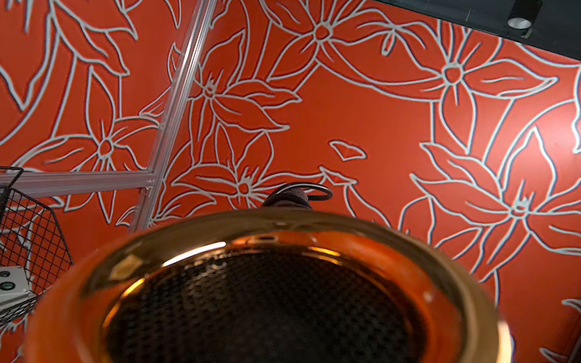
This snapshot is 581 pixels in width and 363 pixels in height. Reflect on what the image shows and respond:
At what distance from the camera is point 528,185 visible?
0.69m

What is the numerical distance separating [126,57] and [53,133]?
0.638ft

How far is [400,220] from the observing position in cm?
72.5

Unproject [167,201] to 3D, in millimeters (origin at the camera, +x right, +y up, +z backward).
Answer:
(-330, -50, -807)

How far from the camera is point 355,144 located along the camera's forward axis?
2.407 feet

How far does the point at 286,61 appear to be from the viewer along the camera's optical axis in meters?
0.75

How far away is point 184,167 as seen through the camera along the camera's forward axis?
79.7 cm

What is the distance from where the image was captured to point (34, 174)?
1.537 ft

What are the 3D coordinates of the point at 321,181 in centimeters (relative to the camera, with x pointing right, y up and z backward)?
(7.2, 0.1, -74.7)

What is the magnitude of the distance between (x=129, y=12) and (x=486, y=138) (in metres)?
0.75

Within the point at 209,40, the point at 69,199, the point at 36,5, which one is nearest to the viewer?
the point at 36,5

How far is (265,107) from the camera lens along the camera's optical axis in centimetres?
76.0

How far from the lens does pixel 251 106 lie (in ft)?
2.51

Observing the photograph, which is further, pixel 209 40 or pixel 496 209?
pixel 209 40

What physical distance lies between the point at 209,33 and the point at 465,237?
747 mm

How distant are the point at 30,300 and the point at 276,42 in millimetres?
664

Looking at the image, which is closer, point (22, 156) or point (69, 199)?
point (22, 156)

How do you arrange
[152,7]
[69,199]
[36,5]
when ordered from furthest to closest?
1. [152,7]
2. [69,199]
3. [36,5]

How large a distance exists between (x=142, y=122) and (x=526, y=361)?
0.98 meters

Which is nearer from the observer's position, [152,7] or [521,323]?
[152,7]

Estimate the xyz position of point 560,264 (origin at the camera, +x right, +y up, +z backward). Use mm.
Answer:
(552, -161, -685)

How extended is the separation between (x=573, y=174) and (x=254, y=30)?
0.74m

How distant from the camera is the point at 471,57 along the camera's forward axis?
2.277 feet
